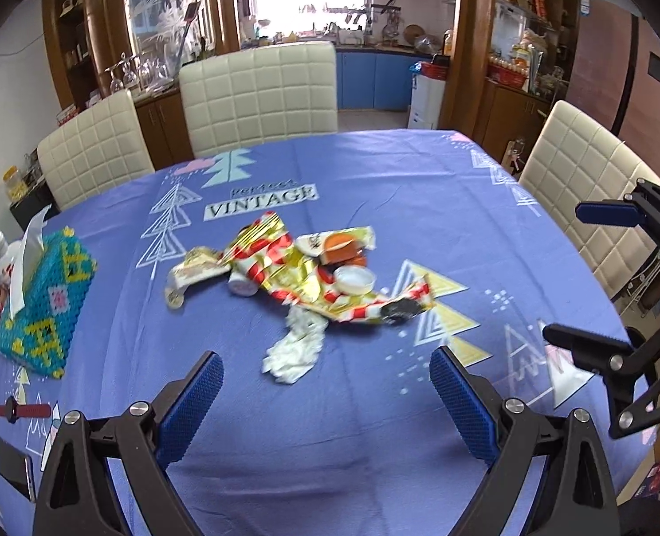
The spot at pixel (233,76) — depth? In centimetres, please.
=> about 51 cm
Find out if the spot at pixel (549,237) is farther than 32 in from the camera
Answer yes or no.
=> no
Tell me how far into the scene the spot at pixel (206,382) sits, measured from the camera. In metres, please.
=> about 0.09 m
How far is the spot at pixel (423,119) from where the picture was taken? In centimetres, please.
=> about 183 cm
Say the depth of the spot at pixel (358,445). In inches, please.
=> about 7 in
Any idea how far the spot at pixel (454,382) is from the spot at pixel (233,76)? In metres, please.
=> about 0.72 m
